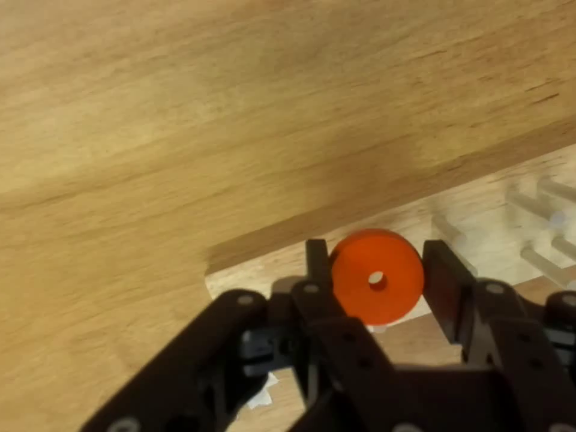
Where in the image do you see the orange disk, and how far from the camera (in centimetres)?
(353, 294), 16.1 centimetres

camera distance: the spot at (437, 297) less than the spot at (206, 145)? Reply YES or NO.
YES

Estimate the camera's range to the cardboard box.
no cardboard box in view

